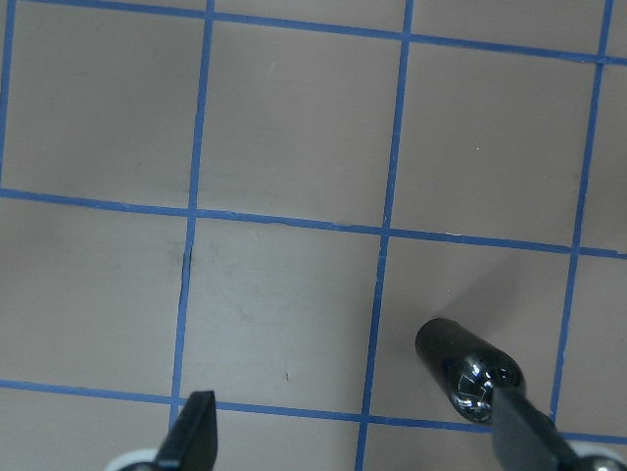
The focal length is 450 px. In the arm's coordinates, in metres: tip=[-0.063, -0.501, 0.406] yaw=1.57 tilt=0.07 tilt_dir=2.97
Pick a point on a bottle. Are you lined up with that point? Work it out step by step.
Bottle: pixel (465, 364)
Going straight down, the gripper lands at: (322, 271)
Offset right in the picture ≈ 0.127 m
Offset up in the picture ≈ -0.072 m
Picture right, in the arm's axes = (cos(yaw), sin(yaw)) = (cos(1.57), sin(1.57)) = (0.001, 1.000)
Picture up, in the arm's axes = (-sin(yaw), cos(yaw)) = (-1.000, 0.001)
Move = offset right × picture right + offset up × picture up = 0.127 × (0.001, 1.000) + (-0.072) × (-1.000, 0.001) = (0.072, 0.127) m
New position = tip + move = (-0.063, -0.501) + (0.072, 0.127) = (0.009, -0.374) m
Length of the move = √(0.072² + 0.127²) = 0.146 m
Lined up (within 0.02 m)? 0.146 ≥ 0.02, so no
